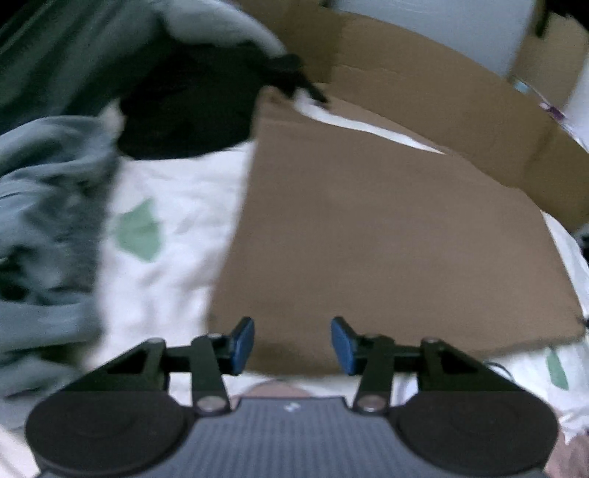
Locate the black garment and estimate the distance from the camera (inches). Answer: (183, 110), 11.1 inches
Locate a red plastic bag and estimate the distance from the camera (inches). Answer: Can't see any red plastic bag
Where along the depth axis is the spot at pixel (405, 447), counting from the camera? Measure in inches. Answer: 1.5 inches
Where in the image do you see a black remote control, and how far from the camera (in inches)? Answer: Black remote control not visible
